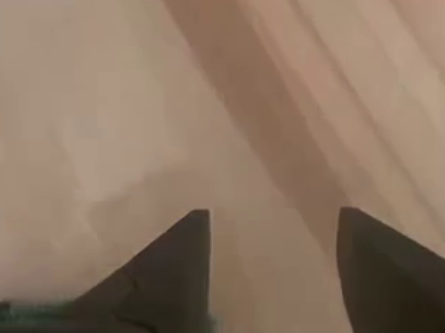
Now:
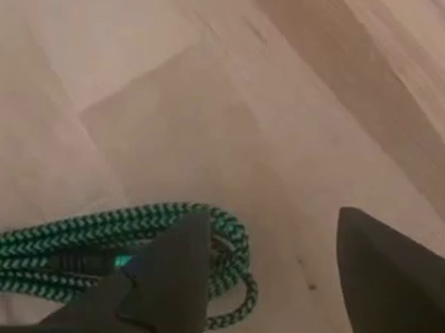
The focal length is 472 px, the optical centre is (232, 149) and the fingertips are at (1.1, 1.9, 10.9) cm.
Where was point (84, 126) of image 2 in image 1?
[90, 224]
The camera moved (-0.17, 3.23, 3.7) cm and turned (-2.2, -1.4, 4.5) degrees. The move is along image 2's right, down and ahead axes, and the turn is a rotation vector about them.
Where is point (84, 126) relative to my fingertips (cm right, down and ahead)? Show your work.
In image 1: (90, 224)
Lens distortion: small
With the camera's turn undone = (90, 224) rotated by (2.2, 1.4, -4.5) degrees = (109, 215)
Disparity in y = 215 − 126 = 89 px
Pixels from centre = 215 − 149 = 66 px
Depth = (focal length × move down − pixels from centre × move ahead) / disparity = (472 × 3.23 − 66 × 3.7) / 89 = (1524.56 − 244.2) / 89 = 1280.36 / 89 = 14.4 cm
Right of the camera = (x − centre x) × depth / focal length = (84 − 232) × 14.4 / 472 = -4.5 cm
Down from the camera = (y − centre y) × depth / focal length = (126 − 149) × 14.4 / 472 = -0.7 cm
Offset = (right, down, depth) − fingertips = (-4.5, -0.7, 14.4) − (1.1, 1.9, 10.9) = (-5.6, -2.6, 3.5) cm
Would the fingertips close on that exact spot? no
